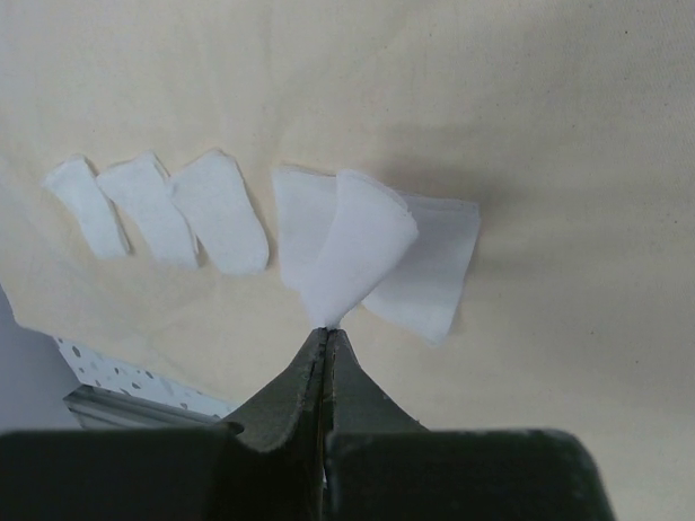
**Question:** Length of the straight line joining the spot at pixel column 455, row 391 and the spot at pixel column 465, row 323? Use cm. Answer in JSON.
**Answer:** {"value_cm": 4.5}

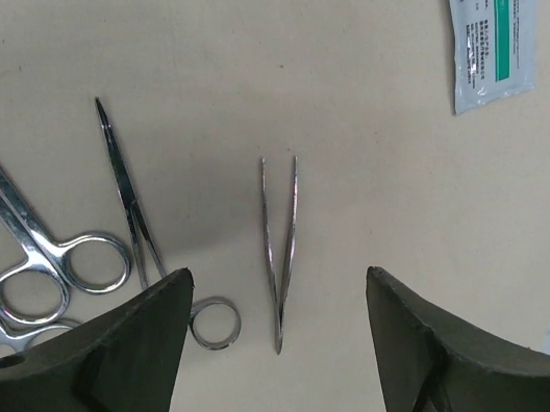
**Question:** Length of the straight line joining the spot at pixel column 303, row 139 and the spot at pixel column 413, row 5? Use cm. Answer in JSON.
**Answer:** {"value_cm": 7.4}

